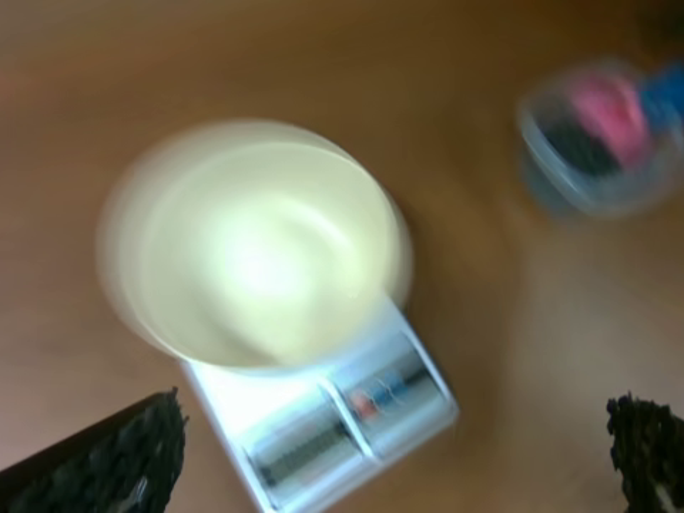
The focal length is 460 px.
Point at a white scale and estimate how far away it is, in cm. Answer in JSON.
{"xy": [314, 428], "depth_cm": 32.0}
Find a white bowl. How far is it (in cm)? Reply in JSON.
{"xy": [257, 247], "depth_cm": 34.3}
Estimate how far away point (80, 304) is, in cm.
34.2
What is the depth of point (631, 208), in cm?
48.2
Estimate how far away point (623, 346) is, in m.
0.415
